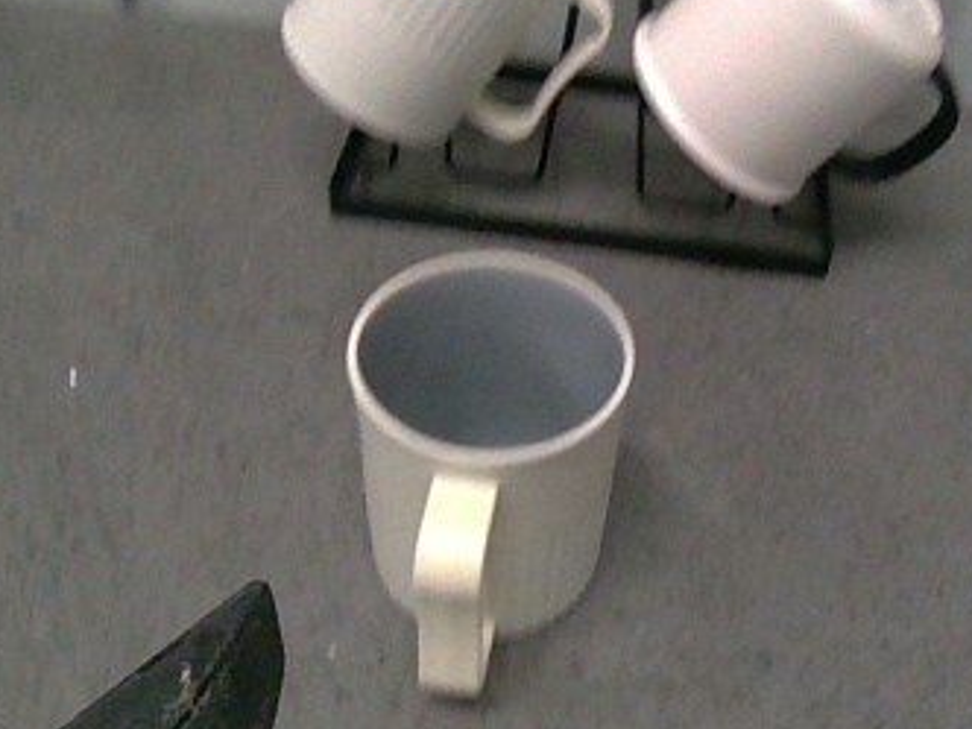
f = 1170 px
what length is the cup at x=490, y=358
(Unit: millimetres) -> I'd put the cup at x=490, y=358 at 120mm.
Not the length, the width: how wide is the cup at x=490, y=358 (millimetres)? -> Approximately 74mm.
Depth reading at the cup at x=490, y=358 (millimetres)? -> Close to 389mm.
